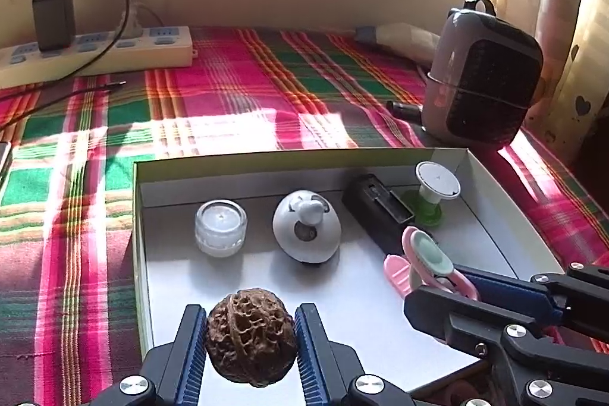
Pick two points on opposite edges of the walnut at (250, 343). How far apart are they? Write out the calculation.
Real size ≈ 3.1 cm
Edges: (244, 289), (256, 387)
Apparent size = √((256 - 244)² + (387 - 289)²) = 99 px
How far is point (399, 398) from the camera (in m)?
0.07
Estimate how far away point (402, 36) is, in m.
0.45
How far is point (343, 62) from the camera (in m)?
0.43
